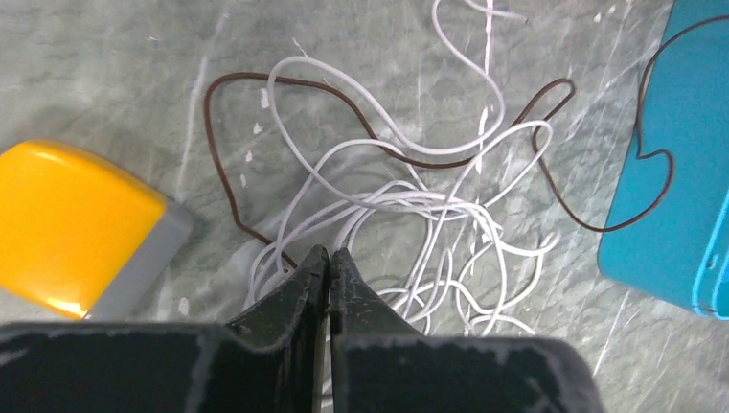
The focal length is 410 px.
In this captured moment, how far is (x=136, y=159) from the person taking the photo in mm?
133

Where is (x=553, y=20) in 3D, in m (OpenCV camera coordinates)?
(0.089, -0.088, 0.197)

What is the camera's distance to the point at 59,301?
0.113 meters

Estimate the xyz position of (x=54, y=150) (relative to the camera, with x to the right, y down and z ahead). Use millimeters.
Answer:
(-84, -15, 108)

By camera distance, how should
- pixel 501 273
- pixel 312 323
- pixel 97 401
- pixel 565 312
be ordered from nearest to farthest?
pixel 97 401 < pixel 312 323 < pixel 501 273 < pixel 565 312

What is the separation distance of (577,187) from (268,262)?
6.86 inches

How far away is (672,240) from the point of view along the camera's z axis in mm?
221

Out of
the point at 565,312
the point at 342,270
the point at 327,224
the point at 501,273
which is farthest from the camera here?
the point at 565,312

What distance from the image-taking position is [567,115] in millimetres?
217

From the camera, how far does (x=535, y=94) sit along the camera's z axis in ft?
0.666

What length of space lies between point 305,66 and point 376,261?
0.087 meters

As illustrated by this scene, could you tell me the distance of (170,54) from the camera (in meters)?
0.130

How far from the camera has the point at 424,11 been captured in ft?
0.547

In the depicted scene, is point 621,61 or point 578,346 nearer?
point 621,61

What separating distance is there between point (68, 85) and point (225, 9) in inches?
2.13

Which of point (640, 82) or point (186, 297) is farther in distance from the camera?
point (640, 82)

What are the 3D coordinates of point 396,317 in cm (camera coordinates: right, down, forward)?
(0.6, 2.3, 8.5)

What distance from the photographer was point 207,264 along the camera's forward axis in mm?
152

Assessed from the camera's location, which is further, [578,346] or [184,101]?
[578,346]

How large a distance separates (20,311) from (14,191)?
49 millimetres

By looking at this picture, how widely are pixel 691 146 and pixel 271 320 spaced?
0.239 metres

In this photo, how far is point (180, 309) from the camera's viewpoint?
0.496ft

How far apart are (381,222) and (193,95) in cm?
9.0
